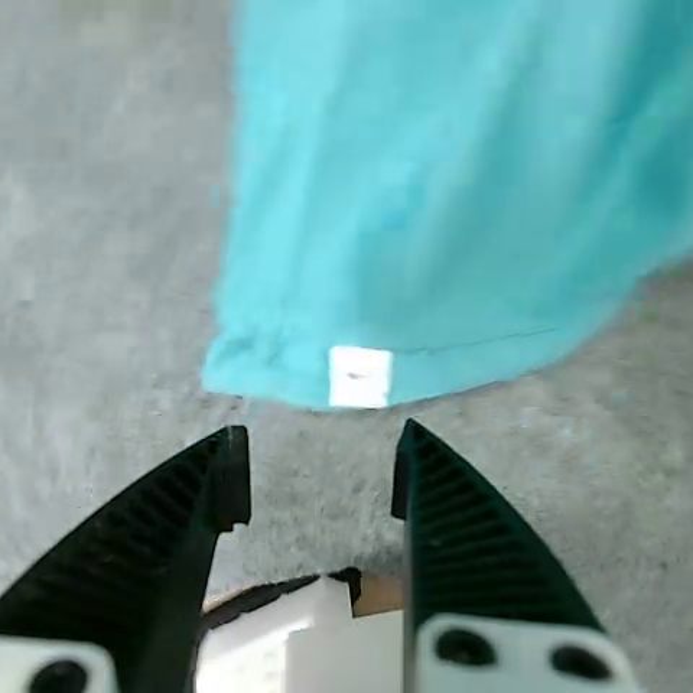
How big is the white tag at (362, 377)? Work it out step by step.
Physical size ≈ 1.7 cm
Endpoints: (331, 377), (390, 377)
Size in the image = 390 - 331 = 59 px
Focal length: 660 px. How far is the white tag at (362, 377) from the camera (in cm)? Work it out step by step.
Distance = focal length * physical size / size in the image = 660 * 1.7 / 59 = 19.0 cm
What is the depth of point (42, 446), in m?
0.20
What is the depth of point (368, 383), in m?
0.19
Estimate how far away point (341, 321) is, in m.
0.19
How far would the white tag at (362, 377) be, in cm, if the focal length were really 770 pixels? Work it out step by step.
Distance = focal length * physical size / size in the image = 770 * 1.7 / 59 = 22.2 cm
